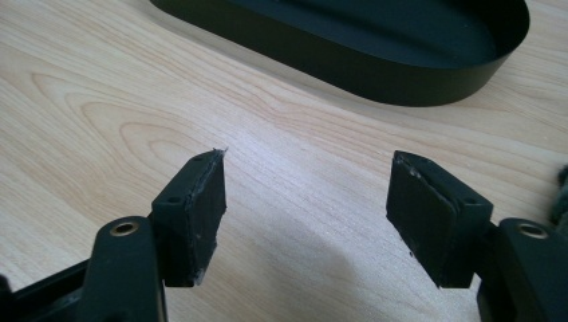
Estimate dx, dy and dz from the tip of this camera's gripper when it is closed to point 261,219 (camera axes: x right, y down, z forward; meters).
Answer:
(-0.019, 0.020, 0.021)

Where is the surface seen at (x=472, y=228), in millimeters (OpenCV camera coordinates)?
(44, 16, 68)

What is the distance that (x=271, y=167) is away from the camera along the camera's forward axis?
14.9 cm

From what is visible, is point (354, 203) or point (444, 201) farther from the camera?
point (354, 203)

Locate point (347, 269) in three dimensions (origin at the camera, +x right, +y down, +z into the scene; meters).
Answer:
(0.027, 0.046, 0.123)

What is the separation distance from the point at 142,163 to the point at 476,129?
0.186m

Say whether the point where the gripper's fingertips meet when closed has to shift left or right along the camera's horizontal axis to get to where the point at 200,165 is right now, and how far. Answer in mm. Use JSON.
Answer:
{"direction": "left", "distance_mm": 33}

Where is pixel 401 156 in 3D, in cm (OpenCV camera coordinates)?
(3.7, -0.1, 9.2)

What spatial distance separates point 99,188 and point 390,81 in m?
0.160

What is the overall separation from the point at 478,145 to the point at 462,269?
0.117 m

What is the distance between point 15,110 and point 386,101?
0.213m

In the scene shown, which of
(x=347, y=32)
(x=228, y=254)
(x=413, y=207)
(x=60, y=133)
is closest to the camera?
(x=413, y=207)

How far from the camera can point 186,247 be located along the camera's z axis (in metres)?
0.069

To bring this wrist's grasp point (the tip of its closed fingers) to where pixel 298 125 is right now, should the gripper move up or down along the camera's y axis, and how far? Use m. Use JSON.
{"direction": "up", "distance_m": 0.026}

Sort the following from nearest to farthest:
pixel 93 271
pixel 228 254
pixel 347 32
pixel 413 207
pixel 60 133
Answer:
1. pixel 93 271
2. pixel 413 207
3. pixel 228 254
4. pixel 60 133
5. pixel 347 32

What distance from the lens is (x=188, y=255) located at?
69 mm

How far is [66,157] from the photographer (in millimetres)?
147

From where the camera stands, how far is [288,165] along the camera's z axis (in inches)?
5.91

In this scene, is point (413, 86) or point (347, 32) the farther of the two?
point (347, 32)

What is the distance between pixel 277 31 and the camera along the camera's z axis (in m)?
0.176

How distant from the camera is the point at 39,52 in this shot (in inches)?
7.45

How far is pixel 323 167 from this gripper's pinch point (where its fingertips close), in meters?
0.040

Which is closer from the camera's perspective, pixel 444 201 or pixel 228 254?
pixel 444 201

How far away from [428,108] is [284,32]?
0.098 metres

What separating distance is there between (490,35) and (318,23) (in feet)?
0.417

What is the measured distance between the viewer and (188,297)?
0.377 ft

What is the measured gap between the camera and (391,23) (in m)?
0.218
